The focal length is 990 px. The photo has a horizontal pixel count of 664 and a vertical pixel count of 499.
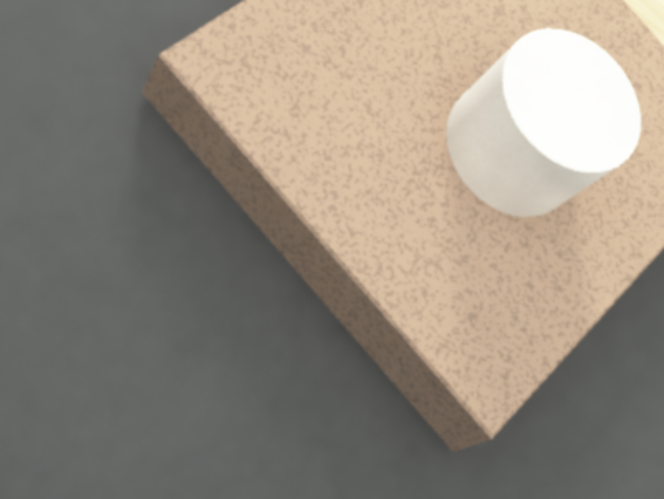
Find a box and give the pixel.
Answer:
(375, 166)

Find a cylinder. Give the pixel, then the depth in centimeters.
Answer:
(543, 123), 25.0 centimeters

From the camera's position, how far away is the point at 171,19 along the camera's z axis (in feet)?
0.917

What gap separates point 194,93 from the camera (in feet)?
0.817

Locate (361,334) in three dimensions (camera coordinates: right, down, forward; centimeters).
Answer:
(0.8, 2.2, 26.0)

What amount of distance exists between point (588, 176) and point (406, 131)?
0.161ft

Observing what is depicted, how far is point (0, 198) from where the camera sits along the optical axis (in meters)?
0.241

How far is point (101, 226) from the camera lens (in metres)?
0.249

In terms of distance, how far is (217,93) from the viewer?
0.251m

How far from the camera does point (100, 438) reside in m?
0.230

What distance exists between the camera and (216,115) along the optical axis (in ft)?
0.816

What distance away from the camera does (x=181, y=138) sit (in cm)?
26.7

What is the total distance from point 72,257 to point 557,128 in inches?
4.91

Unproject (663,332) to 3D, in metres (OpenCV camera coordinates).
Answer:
(0.100, 0.025, 0.308)
